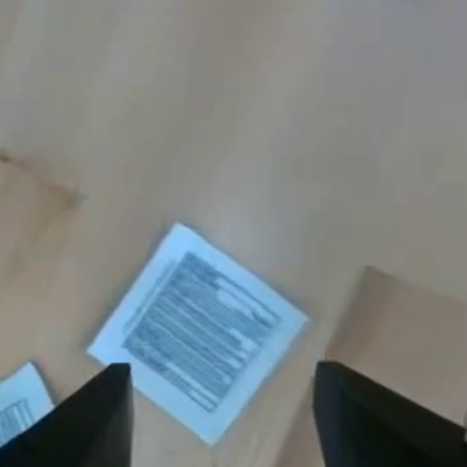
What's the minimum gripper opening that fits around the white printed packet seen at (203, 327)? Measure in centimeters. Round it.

5 cm.

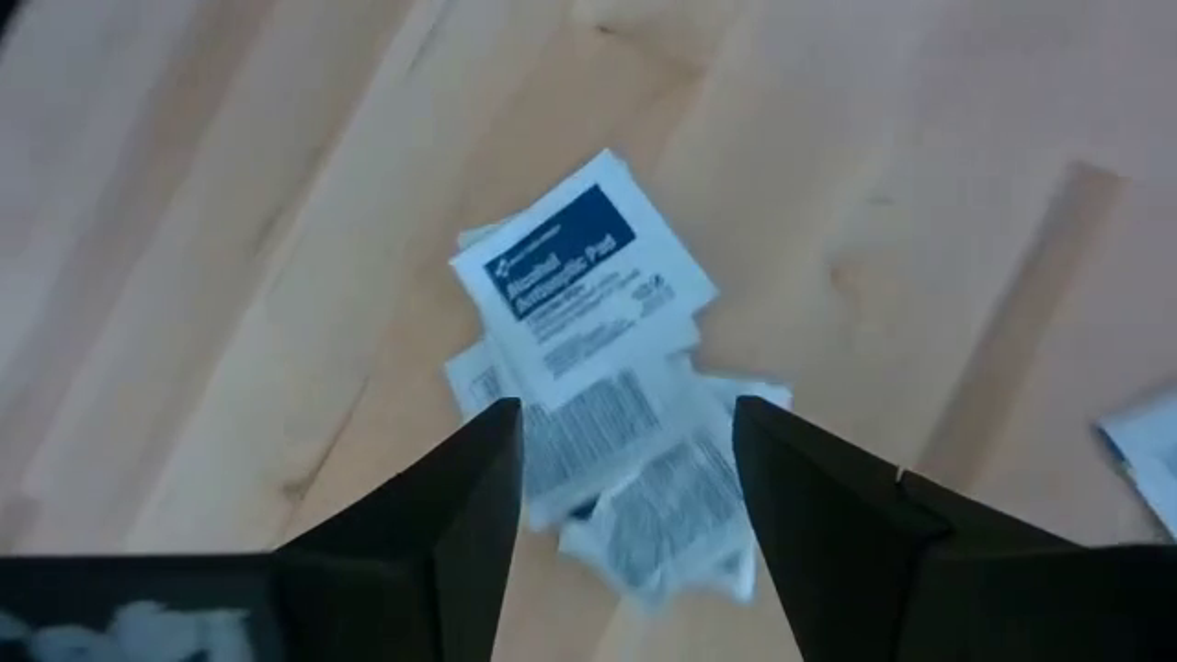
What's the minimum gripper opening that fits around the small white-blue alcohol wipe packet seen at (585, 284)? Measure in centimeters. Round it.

5 cm.

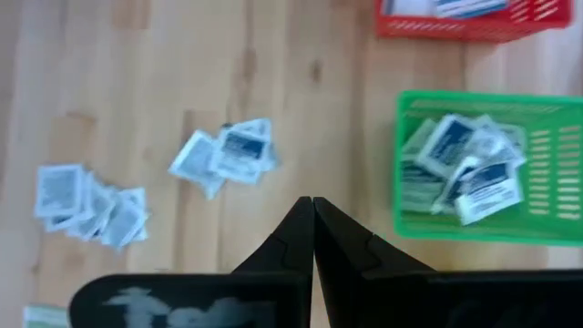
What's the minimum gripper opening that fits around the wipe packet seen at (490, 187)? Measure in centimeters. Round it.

6 cm.

